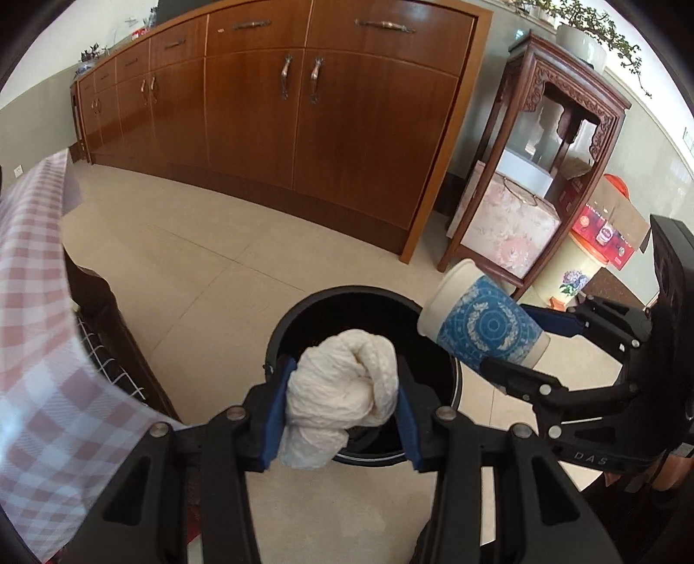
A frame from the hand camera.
Tell me which of the surface at column 409, row 469 and the surface at column 475, row 400 is more distant from the lens.
A. the surface at column 475, row 400 B. the surface at column 409, row 469
Answer: A
distance from camera to the surface at column 126, row 280?
A. 601 mm B. 969 mm C. 373 mm D. 231 mm
Answer: A
So how far away from us is the surface at column 378, row 106 in this picture?
A. 304 mm B. 510 mm C. 855 mm
Answer: B
Say which is nearer to the lens: the surface at column 254, row 424 or the surface at column 369, row 253.
A. the surface at column 254, row 424 B. the surface at column 369, row 253
Answer: A
How far away from the viewer does the surface at column 209, row 274 sit?
A. 384 mm B. 222 mm C. 129 mm D. 662 mm
Answer: D
